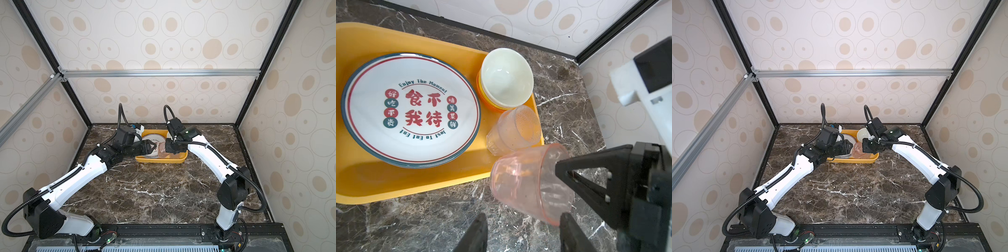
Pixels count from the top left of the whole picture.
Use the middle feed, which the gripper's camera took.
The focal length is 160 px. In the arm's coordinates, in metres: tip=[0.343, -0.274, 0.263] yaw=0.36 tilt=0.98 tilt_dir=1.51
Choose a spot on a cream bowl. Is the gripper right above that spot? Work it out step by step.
Cream bowl: pixel (507, 81)
Spot straight below the gripper: (449, 210)
Error right in the picture ≈ 0.073 m
Error up in the picture ≈ 0.261 m
Picture right, in the arm's axes = (cos(yaw), sin(yaw)) = (cos(0.36), sin(0.36)) = (0.936, 0.352)
Picture up, in the arm's axes = (-sin(yaw), cos(yaw)) = (-0.352, 0.936)
Move = error right × picture right + error up × picture up = 0.073 × (0.936, 0.352) + 0.261 × (-0.352, 0.936) = (-0.024, 0.270) m
New position = tip + move = (0.343, -0.274) + (-0.024, 0.270) = (0.319, -0.004) m
Distance to move = √((-0.024)² + 0.270²) = 0.271 m
Lined up (within 0.02 m)? 0.271 ≥ 0.02, so no
